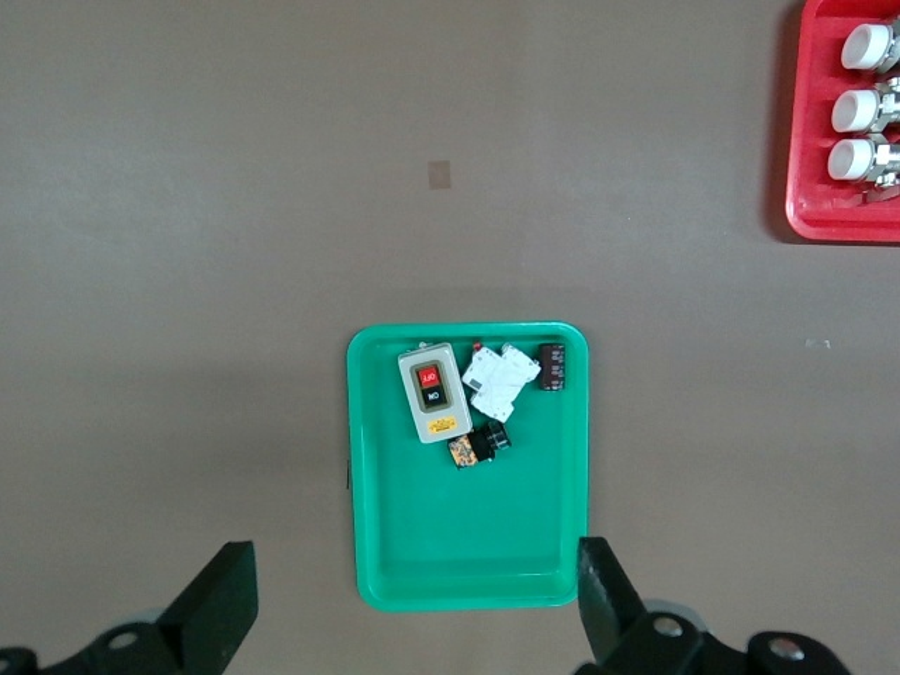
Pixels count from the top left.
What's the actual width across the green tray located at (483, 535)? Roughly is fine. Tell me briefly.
27 centimetres
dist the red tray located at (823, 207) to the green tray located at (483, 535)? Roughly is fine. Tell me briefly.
Roughly 54 centimetres in a straight line.
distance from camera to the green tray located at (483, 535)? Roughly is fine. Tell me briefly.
64 centimetres.
